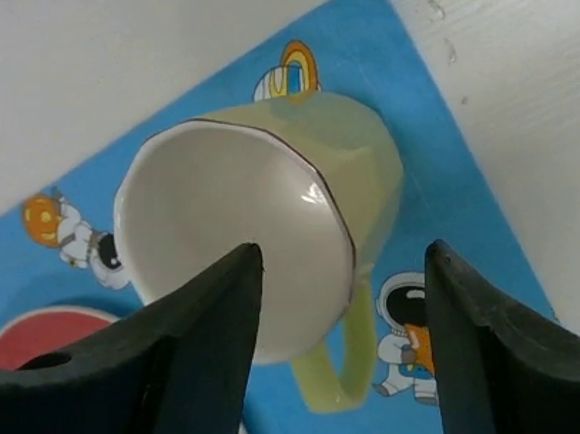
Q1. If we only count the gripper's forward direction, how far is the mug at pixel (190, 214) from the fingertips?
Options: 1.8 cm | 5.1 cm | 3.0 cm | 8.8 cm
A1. 3.0 cm

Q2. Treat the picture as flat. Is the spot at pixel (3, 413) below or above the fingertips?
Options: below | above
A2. below

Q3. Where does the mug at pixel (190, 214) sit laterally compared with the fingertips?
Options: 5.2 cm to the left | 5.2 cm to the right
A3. 5.2 cm to the left

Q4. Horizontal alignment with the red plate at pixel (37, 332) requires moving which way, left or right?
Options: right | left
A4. left

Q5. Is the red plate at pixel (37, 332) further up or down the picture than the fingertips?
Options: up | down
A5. down

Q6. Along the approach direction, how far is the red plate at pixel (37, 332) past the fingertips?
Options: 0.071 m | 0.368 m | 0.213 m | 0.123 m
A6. 0.071 m

